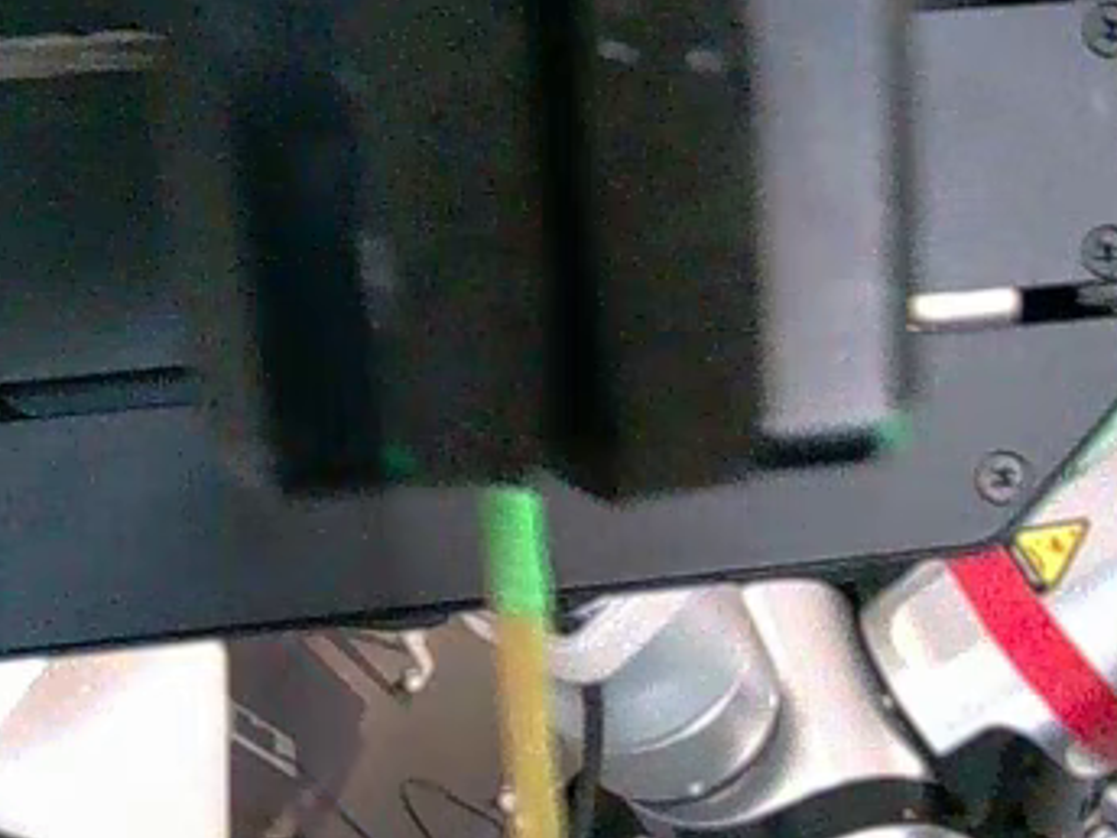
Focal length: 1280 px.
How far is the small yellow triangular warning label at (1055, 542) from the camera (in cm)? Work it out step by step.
Actual size ≈ 2.4 cm
Edges: (1025, 573), (1081, 518)
Apparent size = √((1081 − 1025)² + (573 − 518)²) = 78 px
Distance = focal length × actual size ÷ apparent size = 1280 × 2.4 ÷ 78 = 39.4 cm
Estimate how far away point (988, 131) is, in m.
0.104
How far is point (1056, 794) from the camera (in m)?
0.413
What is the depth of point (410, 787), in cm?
314.5
